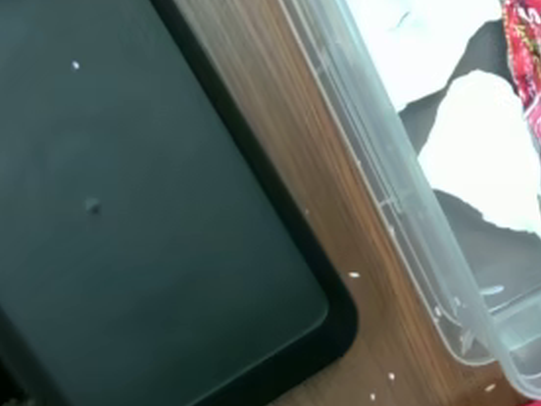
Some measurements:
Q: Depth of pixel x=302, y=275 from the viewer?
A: 37.2 cm
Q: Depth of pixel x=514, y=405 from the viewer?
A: 38.8 cm
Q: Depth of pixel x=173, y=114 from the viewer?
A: 36.3 cm
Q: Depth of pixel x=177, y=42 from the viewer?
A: 35.9 cm
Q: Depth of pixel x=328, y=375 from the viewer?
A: 37.9 cm
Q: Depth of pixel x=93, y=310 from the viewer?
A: 36.6 cm
